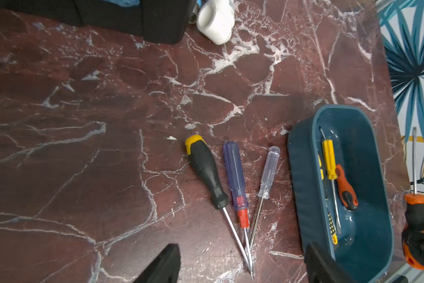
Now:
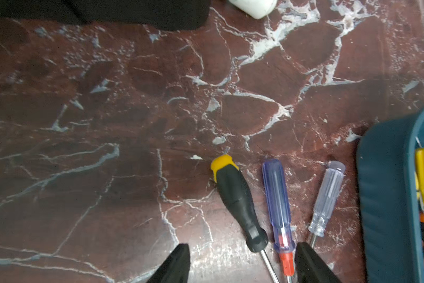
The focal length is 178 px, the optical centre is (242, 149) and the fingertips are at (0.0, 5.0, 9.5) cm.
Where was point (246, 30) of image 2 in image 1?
[210, 51]
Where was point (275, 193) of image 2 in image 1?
[233, 165]
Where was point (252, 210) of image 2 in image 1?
[217, 176]
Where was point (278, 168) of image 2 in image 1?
[235, 147]
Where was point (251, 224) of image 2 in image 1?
[216, 185]
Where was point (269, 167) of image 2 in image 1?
[228, 147]
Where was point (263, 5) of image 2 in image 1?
[222, 36]
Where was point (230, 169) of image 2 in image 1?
[200, 143]
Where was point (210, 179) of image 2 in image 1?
[183, 155]
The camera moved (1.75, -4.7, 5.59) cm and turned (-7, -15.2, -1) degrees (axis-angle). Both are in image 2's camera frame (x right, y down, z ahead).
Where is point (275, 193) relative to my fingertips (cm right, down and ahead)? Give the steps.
Match in image 1: (233, 165)
Lens distortion: small
Corrected for the turn = (233, 165) rotated by (7, 15.2, 1) degrees = (281, 143)
Shift in y = 143 - 193 = -50 px
Pixels from centre = 143 - 149 = -6 px
Depth = (focal length * move down - pixels from centre * move ahead) / shift = (178 * (-4.7) - (-6) * 5.59) / (-50) = (-836.6 - (-33.54)) / (-50) = -803.06 / (-50) = 16.1 cm
Right of the camera ~ 3.0 cm
Down from the camera ~ 3.7 cm
From the fingertips = (right, down, depth) - fingertips = (3.0, 3.7, 16.1) - (0.0, 5.0, 9.5) = (3.0, -1.3, 6.6) cm
Is that point where the fingertips would close? no
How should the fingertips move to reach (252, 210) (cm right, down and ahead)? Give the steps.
Match in image 1: (217, 176)
Lens distortion: small
Corrected for the turn = (217, 176) rotated by (7, 15.2, 1) degrees = (264, 154)
Shift in y = 154 - 210 = -56 px
Pixels from centre = 154 - 149 = 5 px
Depth = (focal length * move down - pixels from centre * move ahead) / shift = (178 * (-4.7) - 5 * 5.59) / (-56) = (-836.6 - 27.95) / (-56) = -864.55 / (-56) = 15.4 cm
Right of the camera ~ 0.9 cm
Down from the camera ~ 5.0 cm
From the fingertips = (right, down, depth) - fingertips = (0.9, 5.0, 15.4) - (0.0, 5.0, 9.5) = (0.9, 0.0, 5.9) cm
Is that point where the fingertips would close? no
